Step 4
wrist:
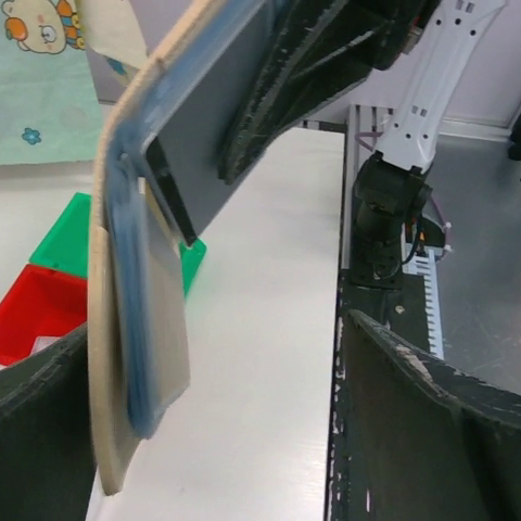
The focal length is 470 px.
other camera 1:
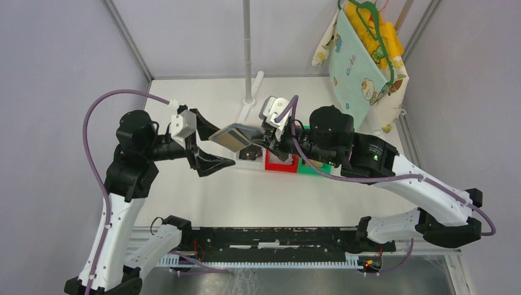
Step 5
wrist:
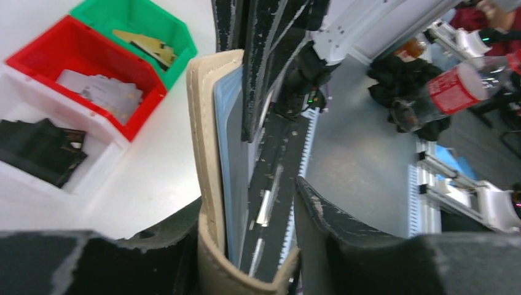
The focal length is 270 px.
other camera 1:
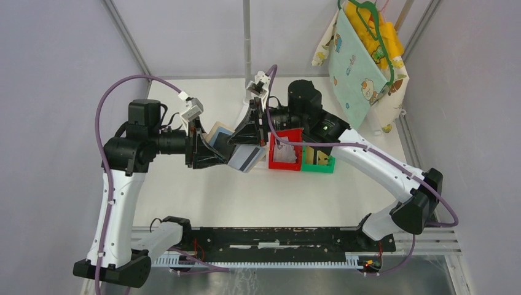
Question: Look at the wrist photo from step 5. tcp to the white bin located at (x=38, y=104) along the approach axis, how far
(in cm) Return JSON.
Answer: {"estimate_cm": 22.7}

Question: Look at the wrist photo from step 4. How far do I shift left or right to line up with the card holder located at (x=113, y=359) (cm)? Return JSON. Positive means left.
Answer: {"left_cm": 2.5}

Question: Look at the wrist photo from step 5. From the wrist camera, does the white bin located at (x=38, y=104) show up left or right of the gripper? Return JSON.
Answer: {"estimate": "left"}

